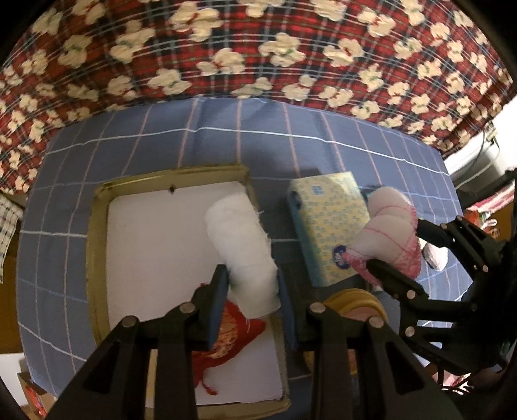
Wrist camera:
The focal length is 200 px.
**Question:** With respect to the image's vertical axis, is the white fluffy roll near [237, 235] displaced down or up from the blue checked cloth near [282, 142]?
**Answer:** down

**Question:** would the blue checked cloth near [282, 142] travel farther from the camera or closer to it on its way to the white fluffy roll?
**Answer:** closer

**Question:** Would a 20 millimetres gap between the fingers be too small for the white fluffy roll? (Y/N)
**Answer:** Y

